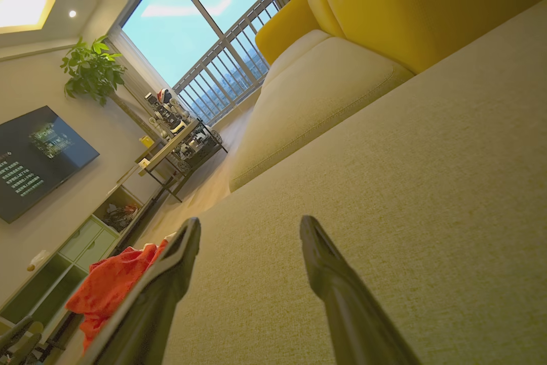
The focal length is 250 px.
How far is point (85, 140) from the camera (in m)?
2.859
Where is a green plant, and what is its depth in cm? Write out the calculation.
Pixel: (91, 71)
Endpoints: (68, 96), (109, 53)
Size in the image = √((109 - 68)² + (96 - 53)²) = 59 px
Real size ≈ 74.8 cm
Depth = focal length × real size / size in the image = 250 × 74.8 / 59 = 316.9 cm
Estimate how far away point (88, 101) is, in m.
3.171
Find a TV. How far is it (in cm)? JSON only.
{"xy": [13, 162], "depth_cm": 218.0}
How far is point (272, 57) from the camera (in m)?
2.635
